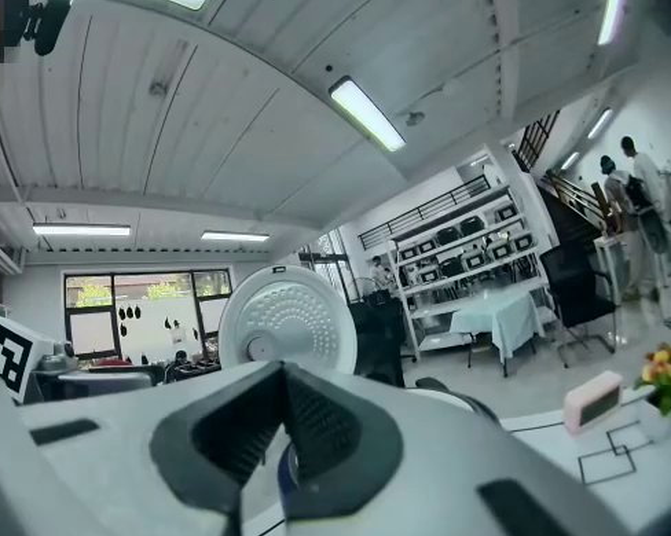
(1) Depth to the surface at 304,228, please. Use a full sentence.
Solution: Seen from the camera, the surface at 304,228 lies at a depth of 388.0 cm.
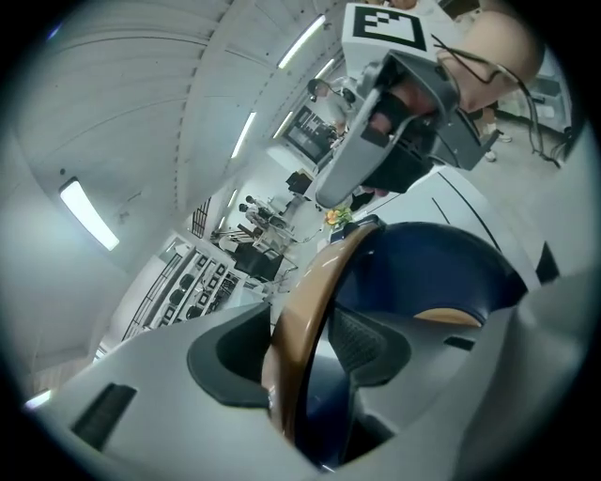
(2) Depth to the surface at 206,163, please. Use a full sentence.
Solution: Seen from the camera, the surface at 206,163 lies at a depth of 267.9 cm.
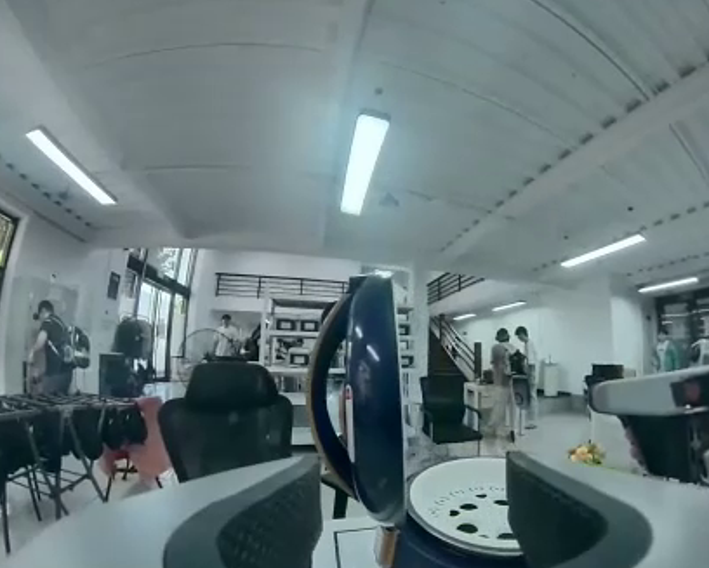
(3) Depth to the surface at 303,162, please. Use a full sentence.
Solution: Seen from the camera, the surface at 303,162 lies at a depth of 237.7 cm.
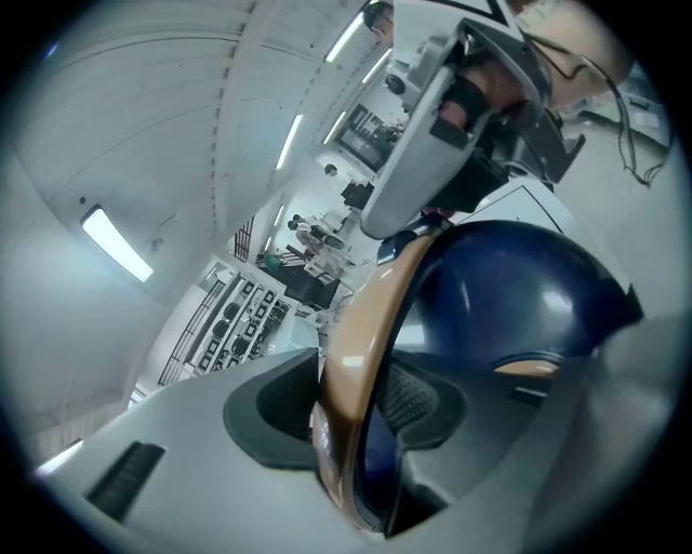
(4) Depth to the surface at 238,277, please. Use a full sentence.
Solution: Seen from the camera, the surface at 238,277 lies at a depth of 282.2 cm.
